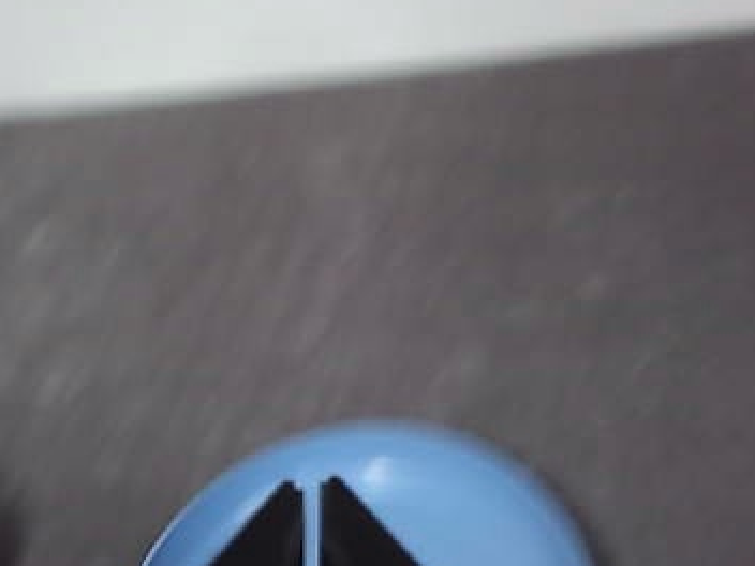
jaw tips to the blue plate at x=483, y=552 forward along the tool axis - 0.251 m
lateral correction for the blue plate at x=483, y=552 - Right
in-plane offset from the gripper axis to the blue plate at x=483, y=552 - Right 0.078 m, down 0.195 m
